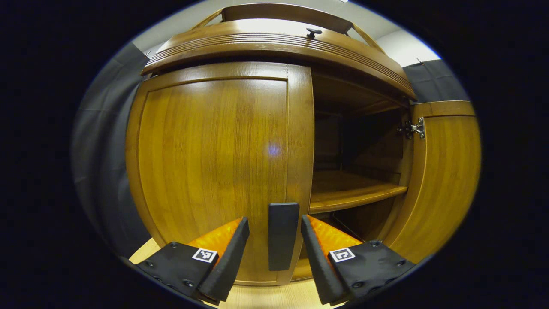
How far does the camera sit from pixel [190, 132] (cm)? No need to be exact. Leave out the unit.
14
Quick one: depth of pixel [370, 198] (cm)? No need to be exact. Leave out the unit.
19
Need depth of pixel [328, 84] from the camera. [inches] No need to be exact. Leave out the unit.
7
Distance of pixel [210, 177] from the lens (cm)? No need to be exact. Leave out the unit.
15
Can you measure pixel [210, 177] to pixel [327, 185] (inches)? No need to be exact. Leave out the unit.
10
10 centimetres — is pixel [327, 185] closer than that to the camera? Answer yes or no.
no
